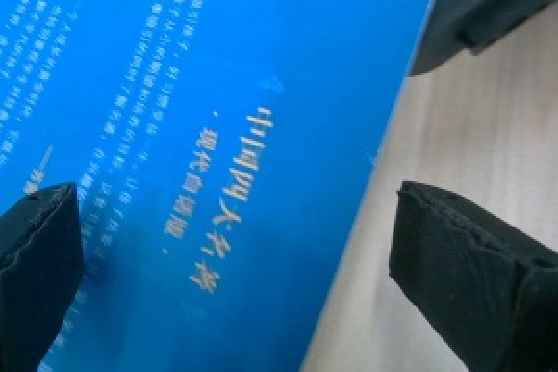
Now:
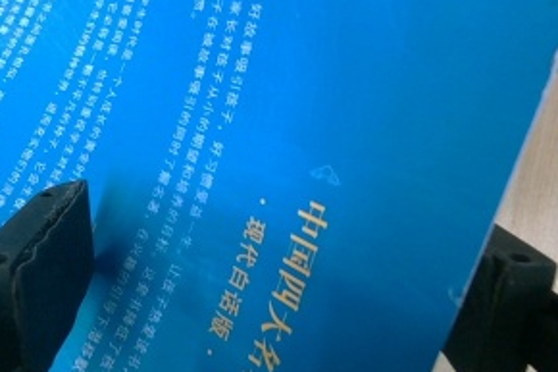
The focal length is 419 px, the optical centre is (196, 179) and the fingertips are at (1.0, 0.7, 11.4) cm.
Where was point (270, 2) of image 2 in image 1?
out of view
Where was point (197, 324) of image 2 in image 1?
[151, 228]
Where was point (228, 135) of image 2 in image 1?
[183, 62]
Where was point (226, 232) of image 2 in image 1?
[180, 143]
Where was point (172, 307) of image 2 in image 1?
[128, 216]
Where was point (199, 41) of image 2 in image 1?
out of view
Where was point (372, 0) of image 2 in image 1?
out of view
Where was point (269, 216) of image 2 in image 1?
[221, 125]
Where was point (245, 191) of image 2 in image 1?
[199, 107]
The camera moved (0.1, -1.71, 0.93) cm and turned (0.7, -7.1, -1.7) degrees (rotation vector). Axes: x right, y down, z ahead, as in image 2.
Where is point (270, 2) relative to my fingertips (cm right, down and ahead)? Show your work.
Same point in image 1: out of view, so can't triangulate
Estimated depth ≈ 9.4 cm
Right of the camera = (x - centre x) · depth / focal length = (270 - 196) · 9.4 / 419 = 1.7 cm
Down from the camera = (y - centre y) · depth / focal length = (2 - 179) · 9.4 / 419 = -4.0 cm
Offset = (right, down, depth) - fingertips = (1.7, -4.0, 9.4) - (1.0, 0.7, 11.4) = (0.7, -4.7, -2.0) cm
Between the fingers? no
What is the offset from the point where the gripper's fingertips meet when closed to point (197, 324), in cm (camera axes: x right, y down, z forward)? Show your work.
Same point in image 1: (151, 228)
Lens distortion: small
Corrected for the turn = (151, 228) rotated by (-0.7, 7.1, 1.7) degrees = (202, 232)
Parallax in y = 232 - 324 = -92 px
Pixels from centre = 232 - 179 = 53 px
Depth = (focal length · move down - pixels from centre · move ahead) / parallax = (419 · (-1.71) - 53 · 0.93) / (-92) = (-716.49 - 49.29) / (-92) = -765.78 / (-92) = 8.3 cm
Right of the camera = (x - centre x) · depth / focal length = (197 - 196) · 8.3 / 419 = 0.0 cm
Down from the camera = (y - centre y) · depth / focal length = (324 - 179) · 8.3 / 419 = 2.9 cm
Offset = (right, down, depth) - fingertips = (0.0, 2.9, 8.3) - (1.0, 0.7, 11.4) = (-1.0, 2.2, -3.1) cm
Between the fingers? maybe
